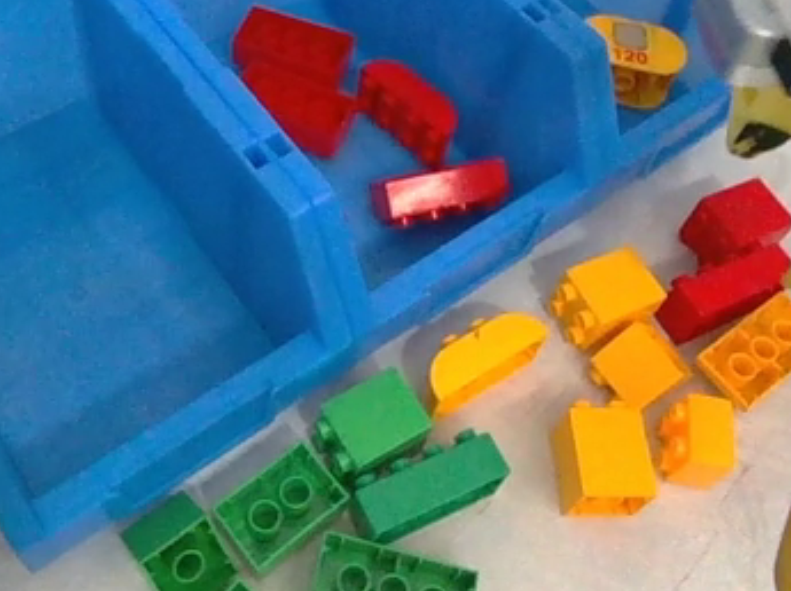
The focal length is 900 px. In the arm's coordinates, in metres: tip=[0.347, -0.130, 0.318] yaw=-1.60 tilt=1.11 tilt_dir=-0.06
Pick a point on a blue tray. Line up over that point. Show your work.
Blue tray: at (108, 269)
Where the gripper would land: below the image
Gap right in the image ≈ -0.085 m
Gap up in the image ≈ 0.220 m
Image right, in the arm's axes = (cos(yaw), sin(yaw)) = (cos(-1.60), sin(-1.60)) = (-0.029, -1.000)
Image up, in the arm's axes = (-sin(yaw), cos(yaw)) = (1.000, -0.029)
Move = gap right × image right + gap up × image up = -0.085 × (-0.029, -1.000) + 0.220 × (1.000, -0.029) = (0.222, 0.079) m
New position = tip + move = (0.347, -0.130) + (0.222, 0.079) = (0.569, -0.051) m
Distance to move = √(0.222² + 0.079²) = 0.236 m
Lined up before moving (within 0.02 m)? 0.236 ≥ 0.02, so no
